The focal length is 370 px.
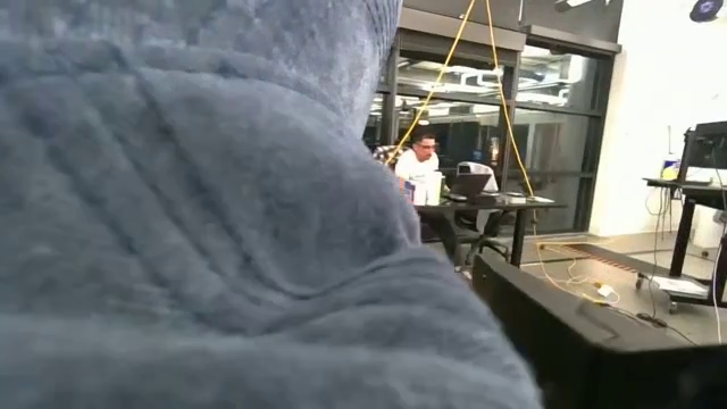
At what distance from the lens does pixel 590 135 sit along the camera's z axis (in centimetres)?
497.4

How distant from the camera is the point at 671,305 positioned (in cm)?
289.9

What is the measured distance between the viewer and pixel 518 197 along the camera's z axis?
2.978m

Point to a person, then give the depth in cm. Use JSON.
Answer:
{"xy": [426, 170], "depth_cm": 263.3}

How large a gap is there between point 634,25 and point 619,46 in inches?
10.18

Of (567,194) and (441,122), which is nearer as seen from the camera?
(441,122)

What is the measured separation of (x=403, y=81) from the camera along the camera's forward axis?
13.114 feet

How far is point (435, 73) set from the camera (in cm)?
409.4

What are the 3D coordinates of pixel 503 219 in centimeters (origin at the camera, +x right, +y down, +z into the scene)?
(139.6, 15.9, 380.9)

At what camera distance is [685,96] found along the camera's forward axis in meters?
4.276

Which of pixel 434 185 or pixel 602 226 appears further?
pixel 602 226

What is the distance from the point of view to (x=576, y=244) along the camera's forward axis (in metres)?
4.523

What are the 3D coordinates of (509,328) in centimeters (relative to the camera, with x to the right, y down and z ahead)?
(3.2, 2.8, 8.3)

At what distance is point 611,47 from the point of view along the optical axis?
463.9 centimetres

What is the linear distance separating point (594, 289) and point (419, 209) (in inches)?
73.97

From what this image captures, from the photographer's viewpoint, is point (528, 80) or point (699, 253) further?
point (528, 80)

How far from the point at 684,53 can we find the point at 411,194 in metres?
4.197

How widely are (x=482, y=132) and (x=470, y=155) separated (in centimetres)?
30.9
